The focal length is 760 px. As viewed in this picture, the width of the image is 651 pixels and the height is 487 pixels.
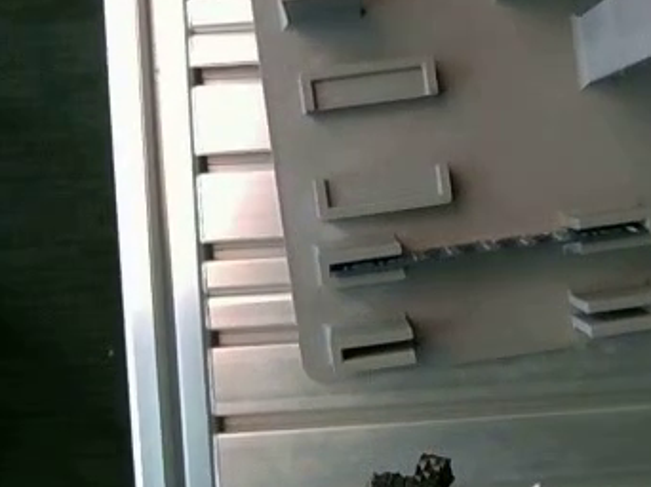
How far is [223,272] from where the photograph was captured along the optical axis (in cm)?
34.7

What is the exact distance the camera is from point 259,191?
1.126 feet

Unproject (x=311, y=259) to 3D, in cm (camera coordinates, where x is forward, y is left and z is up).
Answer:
(33.9, 0.6, -0.7)

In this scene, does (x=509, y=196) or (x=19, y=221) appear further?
(x=19, y=221)

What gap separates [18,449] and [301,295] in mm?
1037

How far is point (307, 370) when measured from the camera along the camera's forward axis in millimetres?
344

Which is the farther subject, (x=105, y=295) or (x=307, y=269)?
(x=105, y=295)

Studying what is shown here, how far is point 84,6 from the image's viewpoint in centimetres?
116.5

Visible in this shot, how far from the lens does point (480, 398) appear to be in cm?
34.8

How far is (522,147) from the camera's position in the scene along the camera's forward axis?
1.093 ft

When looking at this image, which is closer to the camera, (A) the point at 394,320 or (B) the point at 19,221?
(A) the point at 394,320

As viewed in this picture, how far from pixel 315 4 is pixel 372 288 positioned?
0.410ft

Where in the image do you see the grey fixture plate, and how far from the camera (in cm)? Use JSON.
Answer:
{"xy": [512, 156], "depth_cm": 33.3}

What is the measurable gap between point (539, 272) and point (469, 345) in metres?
0.046

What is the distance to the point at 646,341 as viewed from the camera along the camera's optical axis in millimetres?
345

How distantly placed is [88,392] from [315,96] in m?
0.995

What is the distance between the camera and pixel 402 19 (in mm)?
330

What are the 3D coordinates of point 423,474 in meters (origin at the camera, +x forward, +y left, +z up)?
(0.160, -0.021, -0.049)
